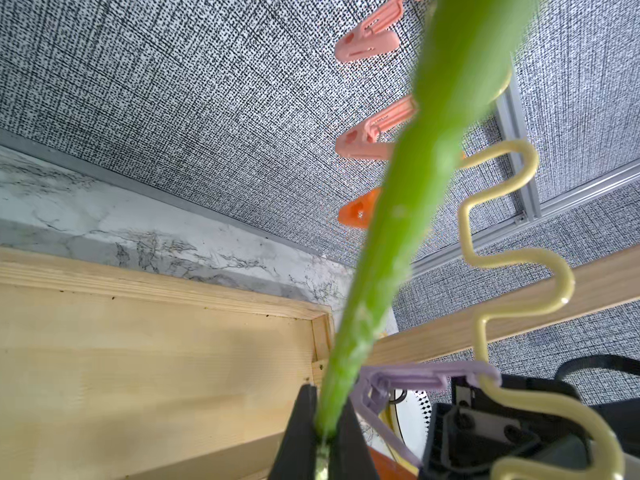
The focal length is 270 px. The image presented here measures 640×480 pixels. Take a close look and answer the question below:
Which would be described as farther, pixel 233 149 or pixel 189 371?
pixel 233 149

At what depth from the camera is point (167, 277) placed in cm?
32.6

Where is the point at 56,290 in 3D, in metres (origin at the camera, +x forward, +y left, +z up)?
(0.275, 0.275, -0.050)

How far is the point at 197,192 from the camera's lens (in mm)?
477

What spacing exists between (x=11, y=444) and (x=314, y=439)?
31.3 centimetres

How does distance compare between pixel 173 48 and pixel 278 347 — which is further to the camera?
pixel 278 347

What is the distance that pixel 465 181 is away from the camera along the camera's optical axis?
1.976ft

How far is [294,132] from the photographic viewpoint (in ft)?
1.42

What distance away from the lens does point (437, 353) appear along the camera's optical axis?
0.37 metres

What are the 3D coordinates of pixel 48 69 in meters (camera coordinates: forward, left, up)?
(0.295, 0.299, 0.175)

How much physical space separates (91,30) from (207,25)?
0.12m

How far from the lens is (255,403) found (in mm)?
391

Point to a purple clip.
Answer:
[403, 376]

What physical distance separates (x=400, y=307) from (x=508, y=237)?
1.260ft

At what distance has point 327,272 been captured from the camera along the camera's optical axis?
2.260 feet

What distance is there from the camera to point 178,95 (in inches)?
13.79

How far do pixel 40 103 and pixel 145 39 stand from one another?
0.491ft

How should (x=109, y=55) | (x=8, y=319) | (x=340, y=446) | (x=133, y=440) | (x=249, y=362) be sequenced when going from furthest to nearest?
(x=249, y=362)
(x=109, y=55)
(x=133, y=440)
(x=8, y=319)
(x=340, y=446)
